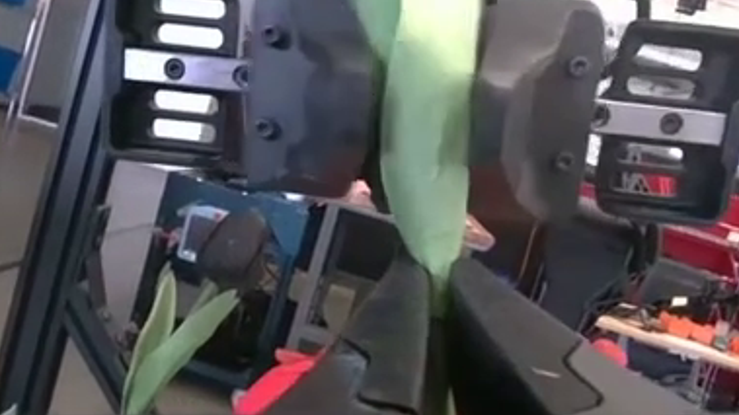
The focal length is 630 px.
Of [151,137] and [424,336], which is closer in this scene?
[424,336]

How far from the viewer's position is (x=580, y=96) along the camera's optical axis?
0.535ft

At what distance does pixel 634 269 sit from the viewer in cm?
49.4

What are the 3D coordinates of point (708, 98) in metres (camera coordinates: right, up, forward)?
(0.095, 0.031, 0.173)

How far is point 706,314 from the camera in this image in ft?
10.366

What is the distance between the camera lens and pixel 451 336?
9.2cm

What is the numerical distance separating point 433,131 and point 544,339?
0.153 ft

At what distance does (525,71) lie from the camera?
0.471 feet

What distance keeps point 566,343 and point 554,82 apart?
0.311ft

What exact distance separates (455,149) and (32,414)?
0.473m

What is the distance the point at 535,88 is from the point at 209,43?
0.091m

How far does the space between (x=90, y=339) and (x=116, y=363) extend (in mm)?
25

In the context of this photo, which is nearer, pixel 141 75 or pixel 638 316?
pixel 141 75

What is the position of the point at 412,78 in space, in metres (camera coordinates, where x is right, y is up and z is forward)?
(0.008, 0.023, 0.113)

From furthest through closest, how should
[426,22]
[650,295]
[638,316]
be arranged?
[650,295], [638,316], [426,22]

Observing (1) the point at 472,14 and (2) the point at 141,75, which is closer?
(1) the point at 472,14

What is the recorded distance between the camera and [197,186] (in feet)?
8.002

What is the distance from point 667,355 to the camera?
3.485 metres

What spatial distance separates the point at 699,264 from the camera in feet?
12.682

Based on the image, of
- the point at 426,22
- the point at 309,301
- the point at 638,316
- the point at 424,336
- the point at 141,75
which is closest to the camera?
the point at 424,336

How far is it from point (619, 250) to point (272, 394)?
0.336 m

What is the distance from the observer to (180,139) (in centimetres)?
18.2

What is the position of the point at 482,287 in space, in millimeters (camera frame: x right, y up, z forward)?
(17, -12, 93)
